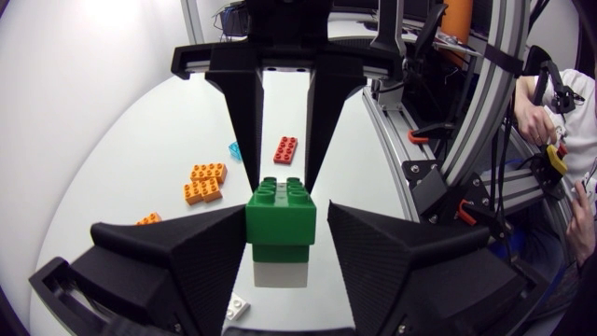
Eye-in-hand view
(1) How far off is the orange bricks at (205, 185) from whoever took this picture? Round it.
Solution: Approximately 34 cm
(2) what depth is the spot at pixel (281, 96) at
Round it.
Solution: Approximately 57 cm
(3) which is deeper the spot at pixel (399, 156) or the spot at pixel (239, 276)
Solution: The spot at pixel (399, 156)
